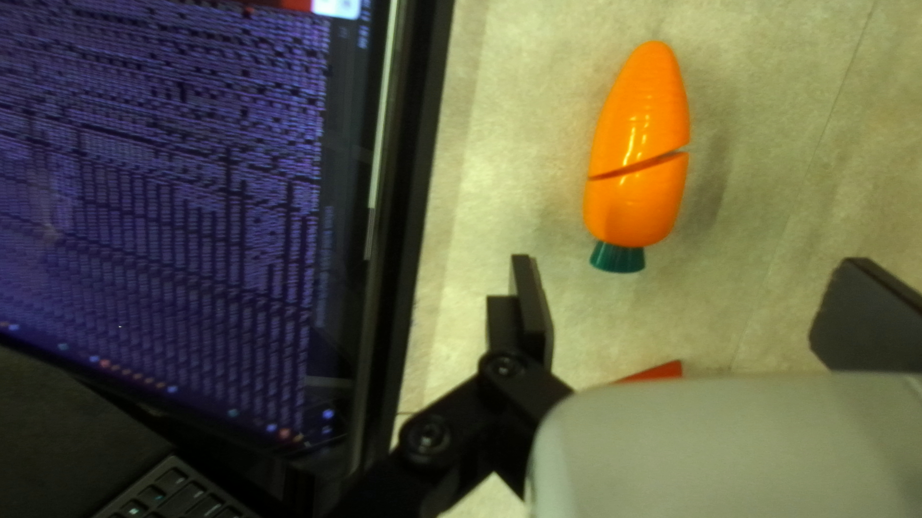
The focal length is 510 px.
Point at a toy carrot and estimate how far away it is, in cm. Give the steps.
Position in the image: (636, 201)
Endpoints: (621, 272), (657, 41)
Apparent span = √((657 - 621)² + (272 - 41)²) = 234 px
Actual span ≈ 8.3 cm
Distance from the camera = focal length · actual span / apparent span = 510 · 8.3 / 234 = 18.1 cm
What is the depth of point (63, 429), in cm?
38.9
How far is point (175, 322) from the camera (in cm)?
21.2
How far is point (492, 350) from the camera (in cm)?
11.4
